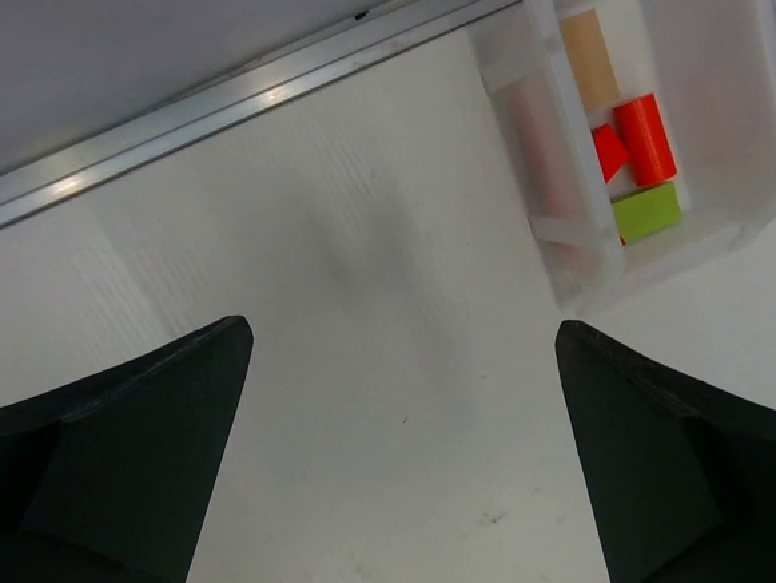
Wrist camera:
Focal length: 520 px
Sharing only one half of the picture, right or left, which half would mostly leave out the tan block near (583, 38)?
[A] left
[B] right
A
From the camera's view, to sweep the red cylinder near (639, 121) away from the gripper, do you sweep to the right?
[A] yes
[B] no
A
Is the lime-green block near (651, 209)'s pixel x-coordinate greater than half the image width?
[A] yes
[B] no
A
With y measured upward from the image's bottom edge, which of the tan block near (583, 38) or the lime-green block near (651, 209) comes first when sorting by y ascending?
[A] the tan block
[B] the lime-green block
B
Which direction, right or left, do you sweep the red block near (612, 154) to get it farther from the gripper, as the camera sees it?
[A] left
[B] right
B
